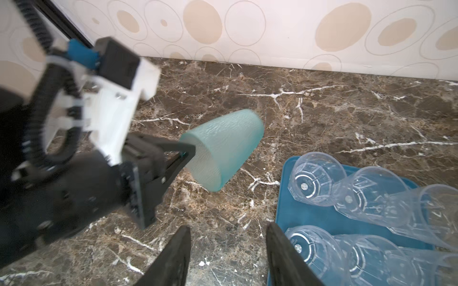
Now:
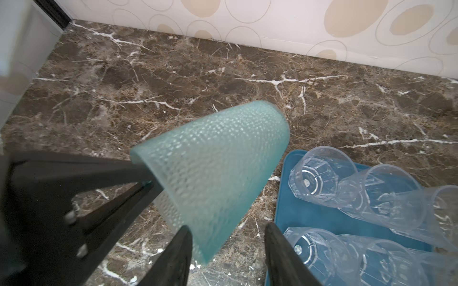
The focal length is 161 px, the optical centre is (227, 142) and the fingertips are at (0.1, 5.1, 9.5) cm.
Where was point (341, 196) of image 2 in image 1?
[336, 198]
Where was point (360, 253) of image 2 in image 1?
[359, 252]
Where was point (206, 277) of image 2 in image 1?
[215, 273]
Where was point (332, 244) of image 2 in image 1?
[327, 242]
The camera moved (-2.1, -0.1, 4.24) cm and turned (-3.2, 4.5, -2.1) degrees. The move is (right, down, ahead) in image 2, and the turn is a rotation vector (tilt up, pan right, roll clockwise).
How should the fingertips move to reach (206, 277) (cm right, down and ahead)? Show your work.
Same point in image 1: (215, 273)
Lens distortion: small
With the camera's turn undone = (215, 273) rotated by (3.2, -4.5, 2.1) degrees = (198, 259)
Disparity in y = 259 - 277 = -18 px
Pixels from centre = 259 - 142 = 117 px
Depth = (focal length * move down - pixels from centre * move ahead) / disparity = (161 * (-0.1) - 117 * 4.24) / (-18) = (-16.1 - 496.08) / (-18) = -512.18 / (-18) = 28.5 cm
Right of the camera: about -3.8 cm
Down from the camera: about 22.4 cm
From the fingertips = (right, down, depth) - fingertips = (-3.8, 22.4, 28.5) - (0.1, 5.1, 9.5) = (-3.9, 17.3, 19.0) cm
If I closed now, would that point be between the fingertips? no
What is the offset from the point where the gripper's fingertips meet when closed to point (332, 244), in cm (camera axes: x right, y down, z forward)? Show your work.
Same point in image 1: (327, 242)
Lens distortion: small
With the camera's turn undone = (327, 242) rotated by (3.2, -4.5, 2.1) degrees = (304, 229)
Disparity in x = 304 - 332 = -28 px
Pixels from centre = 304 - 227 = 77 px
Depth = (focal length * move right - pixels from centre * move ahead) / disparity = (161 * (-2.1) - 77 * 4.24) / (-28) = (-338.1 - 326.48) / (-28) = -664.58 / (-28) = 23.7 cm
Right of the camera: about 15.5 cm
Down from the camera: about 14.1 cm
From the fingertips = (right, down, depth) - fingertips = (15.5, 14.1, 23.7) - (0.1, 5.1, 9.5) = (15.4, 9.0, 14.2) cm
If I closed now, would that point be between the fingertips? no
